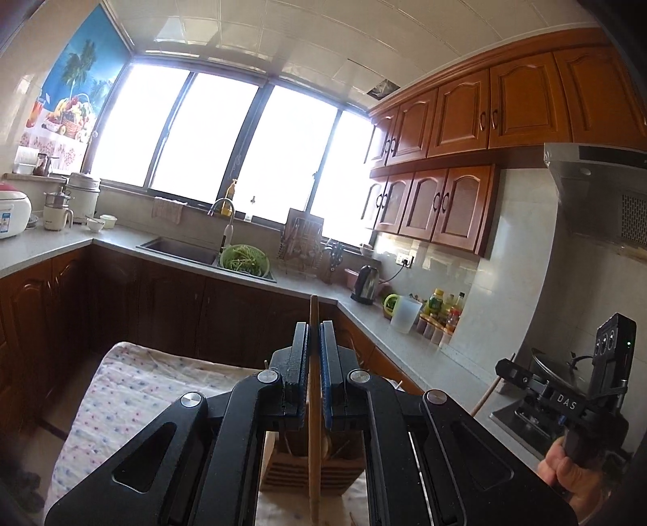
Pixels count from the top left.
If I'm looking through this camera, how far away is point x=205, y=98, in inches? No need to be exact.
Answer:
62 inches
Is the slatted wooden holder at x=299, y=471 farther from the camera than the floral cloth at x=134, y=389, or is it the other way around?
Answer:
The floral cloth
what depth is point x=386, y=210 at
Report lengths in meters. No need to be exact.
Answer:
1.64 meters
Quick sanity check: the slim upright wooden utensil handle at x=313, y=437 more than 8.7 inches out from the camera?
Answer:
No
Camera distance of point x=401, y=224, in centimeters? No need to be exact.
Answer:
144 centimeters
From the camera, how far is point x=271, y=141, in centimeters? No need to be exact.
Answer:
181 centimeters
